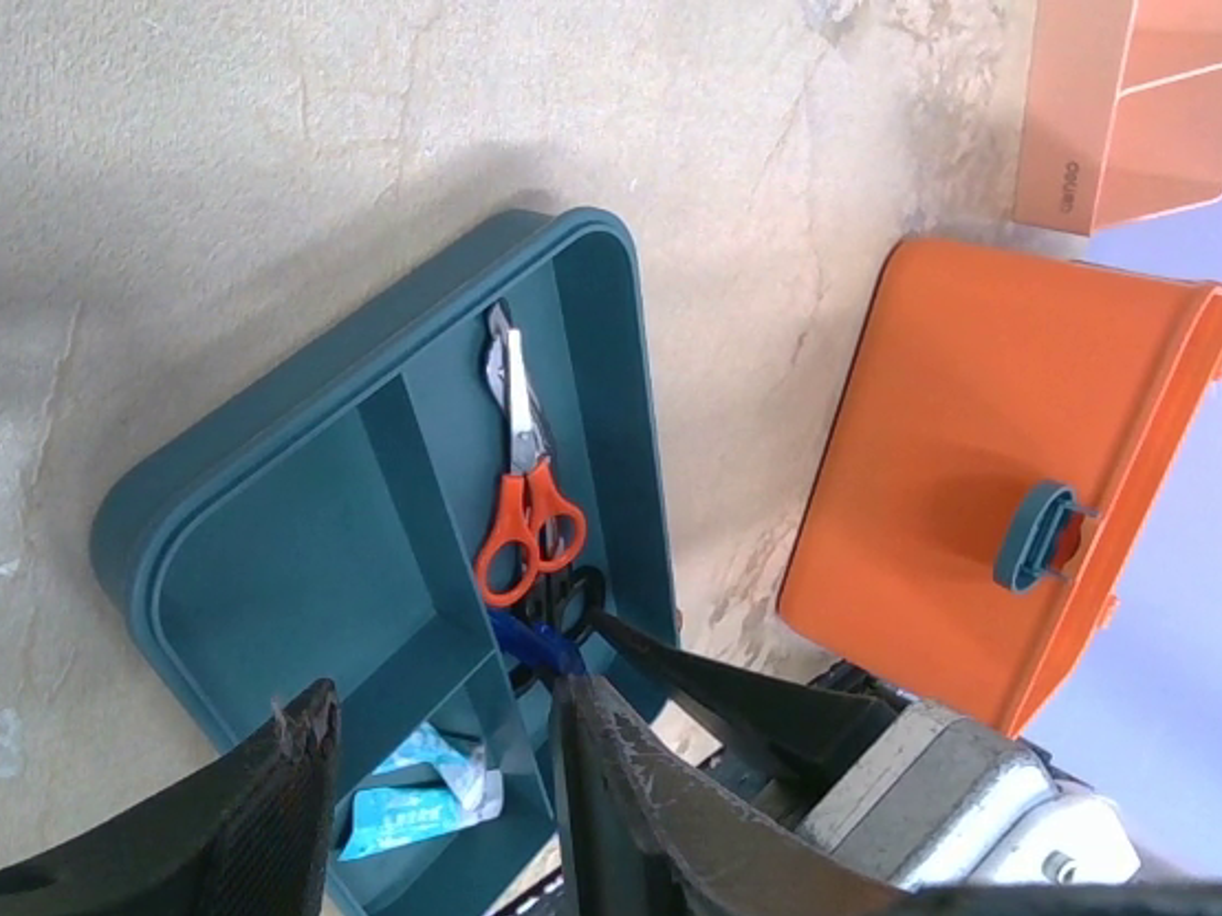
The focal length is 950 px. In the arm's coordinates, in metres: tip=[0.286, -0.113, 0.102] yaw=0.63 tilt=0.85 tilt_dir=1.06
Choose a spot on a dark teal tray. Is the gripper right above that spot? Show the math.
Dark teal tray: at (289, 533)
Where the gripper would land: (164, 503)
Offset right in the picture ≈ 0.029 m
Offset up in the picture ≈ -0.019 m
Picture right, in the arm's axes = (cos(yaw), sin(yaw)) = (cos(0.63), sin(0.63)) = (0.808, 0.589)
Picture up, in the arm's axes = (-sin(yaw), cos(yaw)) = (-0.589, 0.808)
Move = offset right · picture right + offset up · picture up = 0.029 · (0.808, 0.589) + (-0.019) · (-0.589, 0.808) = (0.035, 0.002) m
New position = tip + move = (0.286, -0.113) + (0.035, 0.002) = (0.321, -0.111) m
Distance to move = √(0.035² + 0.002²) = 0.035 m
Lined up (within 0.02 m)? 0.035 ≥ 0.02, so no
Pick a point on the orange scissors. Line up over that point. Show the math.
Orange scissors: at (536, 529)
Where the gripper would land: (164, 503)
Offset right in the picture ≈ 0.114 m
Offset up in the picture ≈ -0.047 m
Picture right, in the arm's axes = (cos(yaw), sin(yaw)) = (cos(0.63), sin(0.63)) = (0.808, 0.589)
Picture up, in the arm's axes = (-sin(yaw), cos(yaw)) = (-0.589, 0.808)
Move = offset right · picture right + offset up · picture up = 0.114 · (0.808, 0.589) + (-0.047) · (-0.589, 0.808) = (0.120, 0.029) m
New position = tip + move = (0.286, -0.113) + (0.120, 0.029) = (0.406, -0.084) m
Distance to move = √(0.120² + 0.029²) = 0.123 m
Lined up to begin with (within 0.02 m)? 0.123 ≥ 0.02, so no
